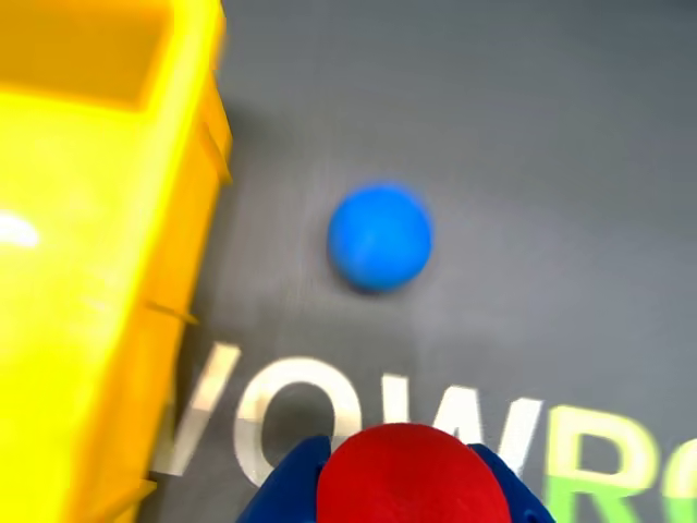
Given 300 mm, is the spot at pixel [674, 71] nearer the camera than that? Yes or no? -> yes
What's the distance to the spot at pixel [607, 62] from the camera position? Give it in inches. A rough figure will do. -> 7 in
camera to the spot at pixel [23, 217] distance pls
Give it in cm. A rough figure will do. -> 14 cm
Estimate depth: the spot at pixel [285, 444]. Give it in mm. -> 134 mm
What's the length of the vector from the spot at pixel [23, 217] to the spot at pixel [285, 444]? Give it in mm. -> 132 mm
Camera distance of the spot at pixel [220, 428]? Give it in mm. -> 135 mm
